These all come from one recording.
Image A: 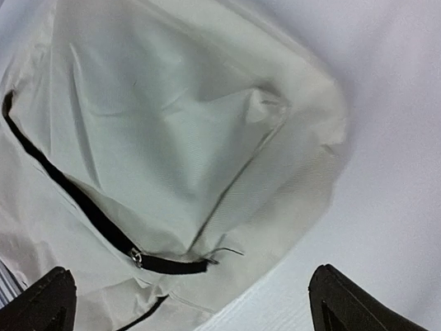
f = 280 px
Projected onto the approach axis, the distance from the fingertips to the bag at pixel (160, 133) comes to 10.0 centimetres.
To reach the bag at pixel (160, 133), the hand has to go left.
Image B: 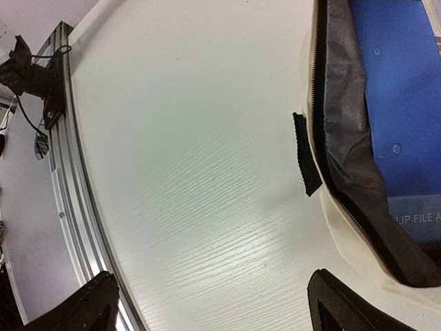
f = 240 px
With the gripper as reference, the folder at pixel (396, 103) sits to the right.
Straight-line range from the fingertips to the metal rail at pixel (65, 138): 38.6 centimetres.
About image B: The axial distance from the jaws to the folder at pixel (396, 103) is 9.5 centimetres.
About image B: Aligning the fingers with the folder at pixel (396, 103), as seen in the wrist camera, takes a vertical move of 6.6 centimetres up.
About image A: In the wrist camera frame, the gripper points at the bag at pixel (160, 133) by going up.
